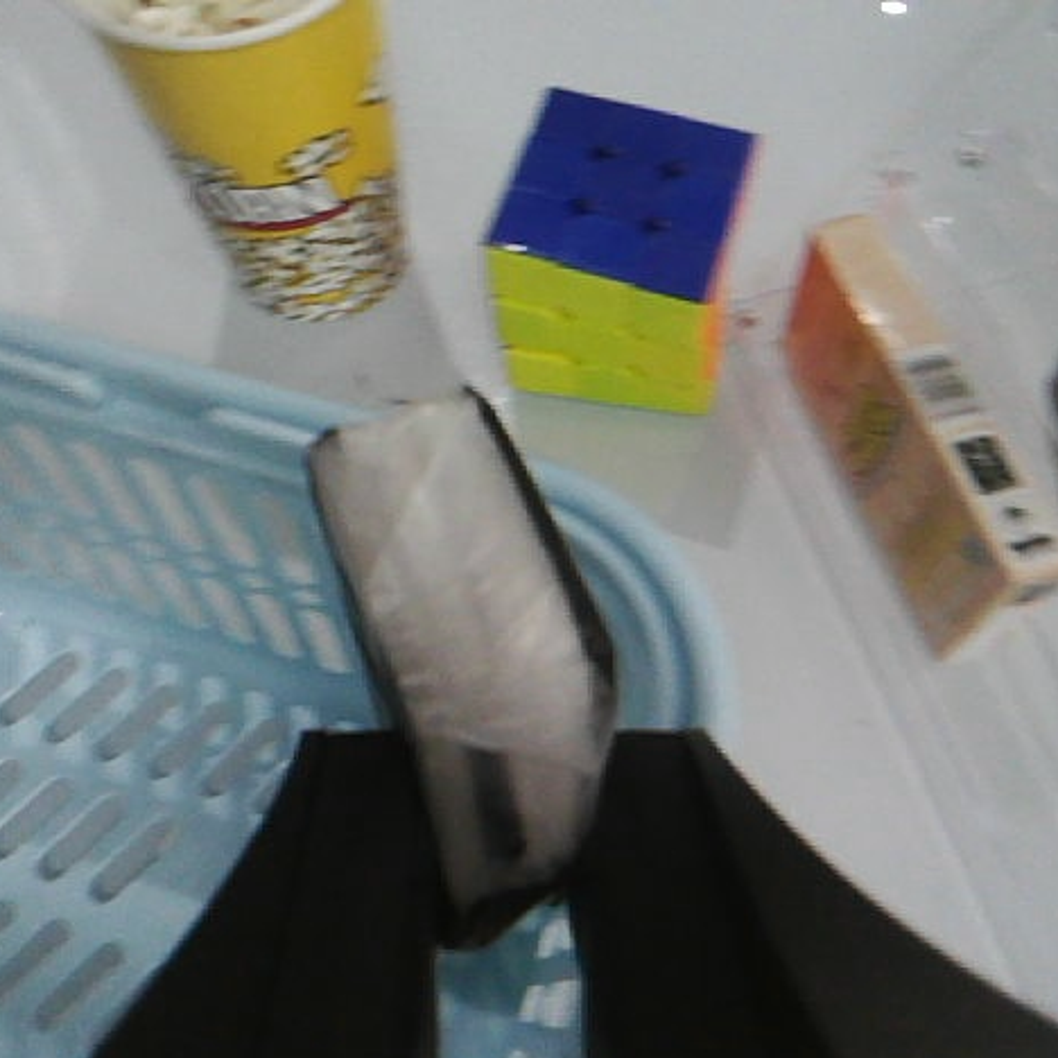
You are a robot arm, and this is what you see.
Query: Jaw opening for the colour cube at column 609, row 238, in inches? Digits only.
Result: 3.5
Query: What's the camera depth reading for the colour cube at column 609, row 238, in inches? Digits only.
Result: 16.7
